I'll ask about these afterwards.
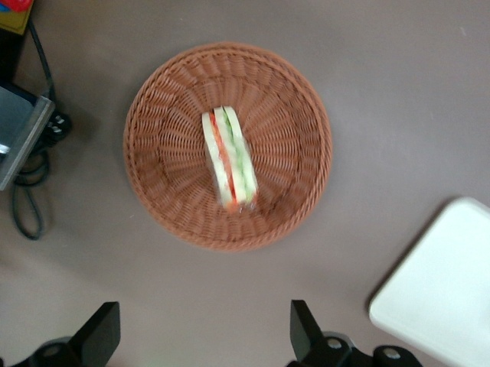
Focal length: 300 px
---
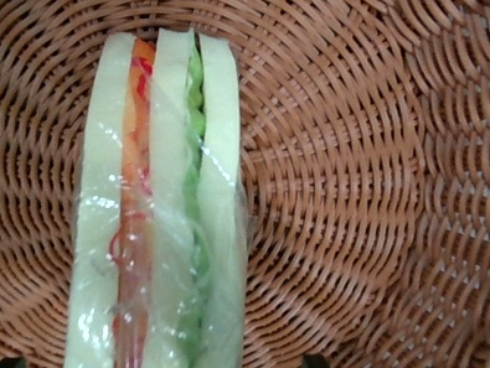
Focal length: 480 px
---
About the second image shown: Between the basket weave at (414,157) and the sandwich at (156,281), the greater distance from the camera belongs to the basket weave.
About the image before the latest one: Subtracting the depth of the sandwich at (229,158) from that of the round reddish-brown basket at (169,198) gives 8.7 cm.
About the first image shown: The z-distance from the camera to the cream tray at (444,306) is 52.6 cm.
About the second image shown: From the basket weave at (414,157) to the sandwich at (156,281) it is 13.1 cm.
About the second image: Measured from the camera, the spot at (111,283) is 12.5 cm away.
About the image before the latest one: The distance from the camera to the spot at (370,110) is 44.9 cm.
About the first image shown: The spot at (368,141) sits 46.1 cm from the camera.
